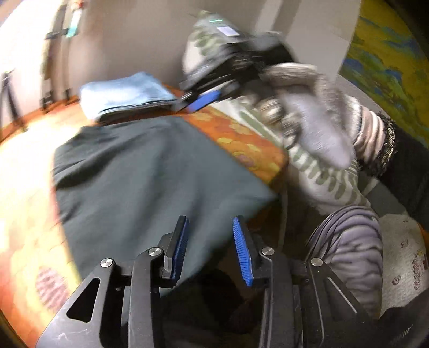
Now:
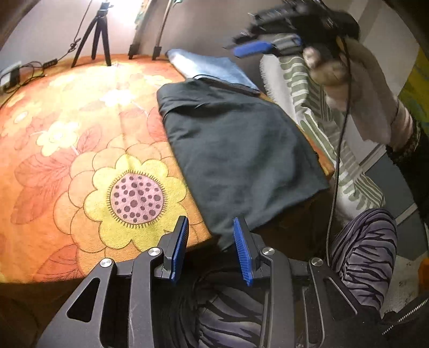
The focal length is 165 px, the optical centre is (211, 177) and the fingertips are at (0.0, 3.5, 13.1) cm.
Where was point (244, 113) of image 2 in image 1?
[132, 151]
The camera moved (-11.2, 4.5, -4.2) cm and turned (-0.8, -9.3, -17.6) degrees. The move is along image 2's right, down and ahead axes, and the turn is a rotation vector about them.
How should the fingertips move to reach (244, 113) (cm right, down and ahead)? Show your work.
In image 1: (132, 151)
Lens distortion: too large to triangulate
Depth ≈ 26.1 cm
Right of the camera ≈ 5.6 cm
Down from the camera ≈ -10.8 cm
Offset = (right, down, depth) - fingertips = (5.6, -10.8, 26.1) - (0.0, 3.5, 13.1) = (5.6, -14.3, 13.0) cm
Would the fingertips close on that exact spot? no
